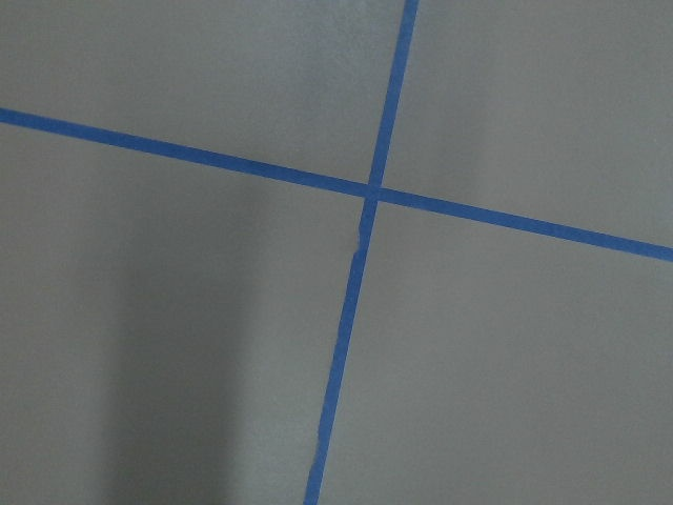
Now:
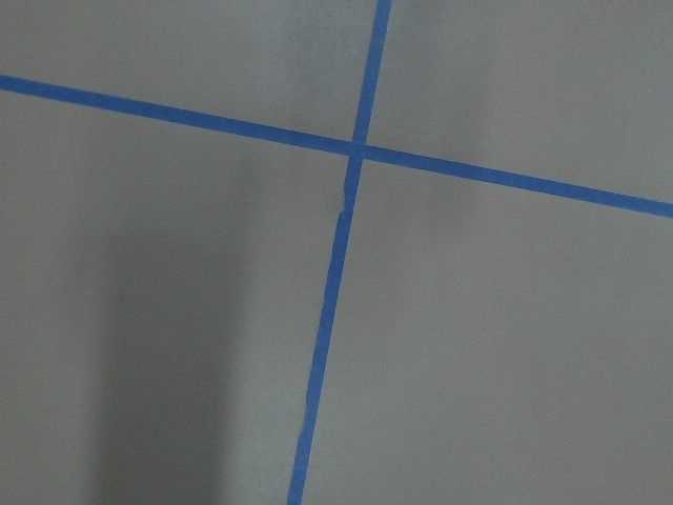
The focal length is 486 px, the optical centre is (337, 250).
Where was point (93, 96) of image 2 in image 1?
[120, 136]
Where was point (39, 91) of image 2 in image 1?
[69, 131]
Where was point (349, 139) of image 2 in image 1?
[365, 181]
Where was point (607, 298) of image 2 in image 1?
[613, 339]
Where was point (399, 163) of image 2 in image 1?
[412, 205]
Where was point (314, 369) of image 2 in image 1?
[327, 405]
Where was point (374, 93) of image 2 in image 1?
[390, 137]
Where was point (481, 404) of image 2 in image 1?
[488, 442]
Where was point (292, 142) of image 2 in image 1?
[310, 184]
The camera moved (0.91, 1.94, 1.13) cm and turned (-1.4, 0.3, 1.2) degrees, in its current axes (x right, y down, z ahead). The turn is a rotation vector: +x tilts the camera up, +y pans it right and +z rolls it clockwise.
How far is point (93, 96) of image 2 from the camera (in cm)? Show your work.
Same point in image 1: (120, 136)
Lens distortion: small
With the camera's turn undone = (120, 136) rotated by (1.4, -0.3, -1.2) degrees = (113, 128)
Parallax in y = 128 - 96 = 32 px
Pixels from centre = 128 - 250 = -122 px
Depth = (focal length * move down - pixels from centre * move ahead) / parallax = (486 * 1.94 - (-122) * 1.13) / 32 = (942.84 - (-137.86)) / 32 = 1080.7 / 32 = 33.8 cm
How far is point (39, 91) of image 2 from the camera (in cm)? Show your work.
Same point in image 1: (69, 131)
Lens distortion: small
With the camera's turn undone = (69, 131) rotated by (1.4, -0.3, -1.2) degrees = (61, 124)
Parallax in y = 124 - 91 = 33 px
Pixels from centre = 124 - 250 = -126 px
Depth = (focal length * move down - pixels from centre * move ahead) / parallax = (486 * 1.94 - (-126) * 1.13) / 33 = (942.84 - (-142.38)) / 33 = 1085.22 / 33 = 32.9 cm
